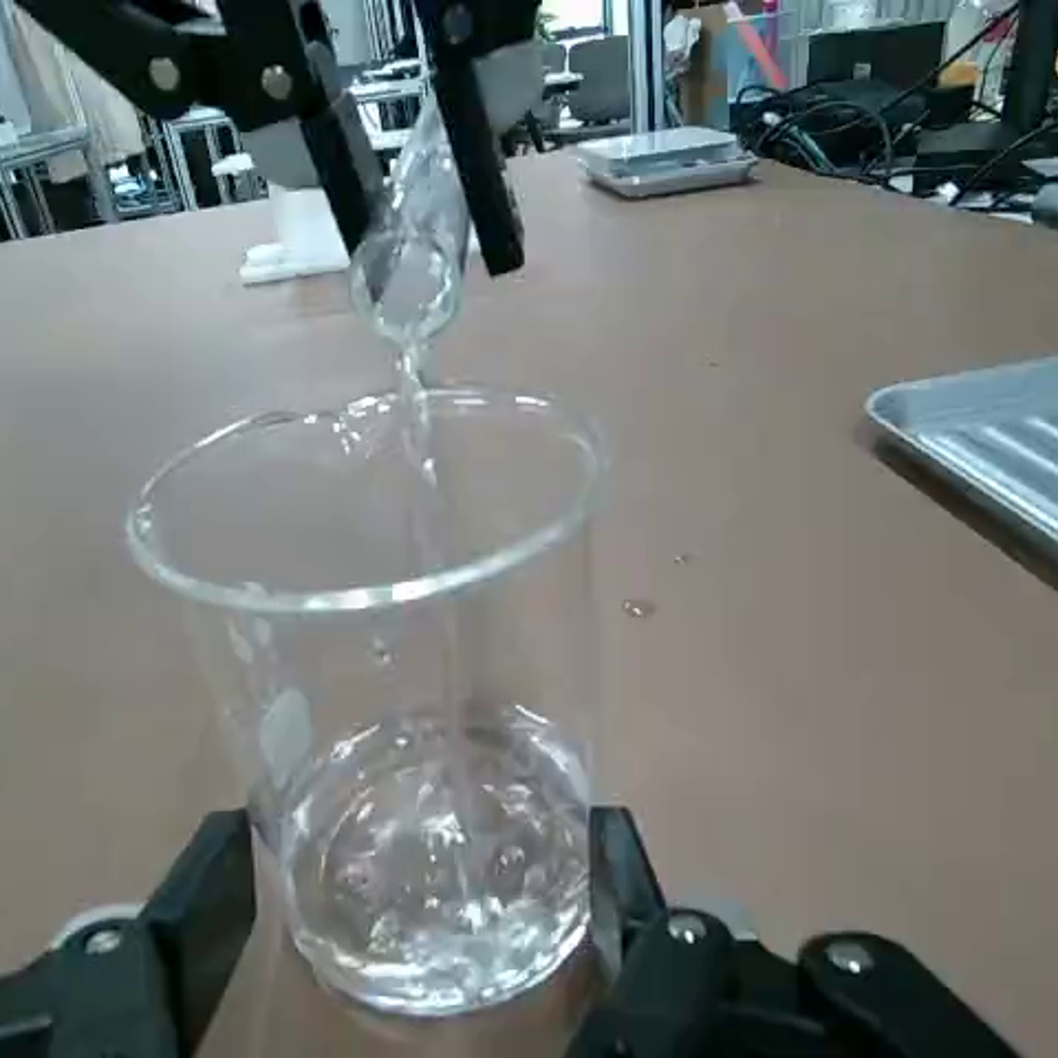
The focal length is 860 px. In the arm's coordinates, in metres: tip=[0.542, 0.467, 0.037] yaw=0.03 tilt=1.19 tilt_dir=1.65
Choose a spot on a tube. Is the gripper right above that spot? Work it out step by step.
Tube: at (411, 245)
Going straight down, the gripper lands at: (447, 922)
Offset right in the picture ≈ 0.006 m (as if seen from straight overhead; perspective puts the point's pixel left of the landing spot)
Offset up in the picture ≈ 0.076 m
Picture right, in the arm's axes = (cos(yaw), sin(yaw)) = (cos(0.03), sin(0.03)) = (1.000, 0.030)
Picture up, in the arm's axes = (-sin(yaw), cos(yaw)) = (-0.030, 1.000)
Move = offset right * picture right + offset up * picture up = 0.006 * (1.000, 0.030) + 0.076 * (-0.030, 1.000) = (0.004, 0.076) m
New position = tip + move = (0.542, 0.467) + (0.004, 0.076) = (0.546, 0.543) m
Distance to move = sqrt(0.004^2 + 0.076^2) = 0.076 m
Lined up (within 0.02 m)? 0.076 >= 0.02, so no
